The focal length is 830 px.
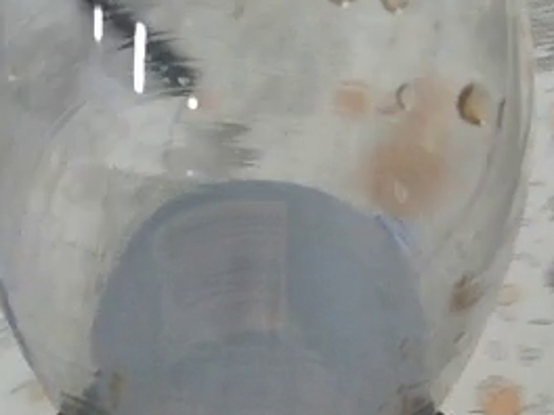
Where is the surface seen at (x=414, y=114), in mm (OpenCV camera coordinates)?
(12, -8, 70)

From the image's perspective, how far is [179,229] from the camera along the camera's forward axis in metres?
0.071

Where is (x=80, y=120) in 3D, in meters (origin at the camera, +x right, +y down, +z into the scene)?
(-0.017, -0.007, 0.072)

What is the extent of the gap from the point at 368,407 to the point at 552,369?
274 millimetres

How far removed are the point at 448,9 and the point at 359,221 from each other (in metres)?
0.019

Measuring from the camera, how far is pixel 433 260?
0.073m

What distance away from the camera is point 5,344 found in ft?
1.315

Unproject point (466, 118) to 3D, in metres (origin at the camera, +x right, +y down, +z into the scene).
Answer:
(0.016, -0.008, 0.072)

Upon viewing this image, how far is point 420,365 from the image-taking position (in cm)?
7.6

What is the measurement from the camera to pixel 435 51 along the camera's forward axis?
0.070 meters

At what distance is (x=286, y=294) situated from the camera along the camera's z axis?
0.071m

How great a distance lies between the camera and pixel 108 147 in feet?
0.234

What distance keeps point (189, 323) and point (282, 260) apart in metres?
0.010

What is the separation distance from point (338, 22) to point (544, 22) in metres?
0.377

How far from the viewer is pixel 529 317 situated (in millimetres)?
339

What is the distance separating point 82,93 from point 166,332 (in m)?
0.022

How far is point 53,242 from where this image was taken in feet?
0.248
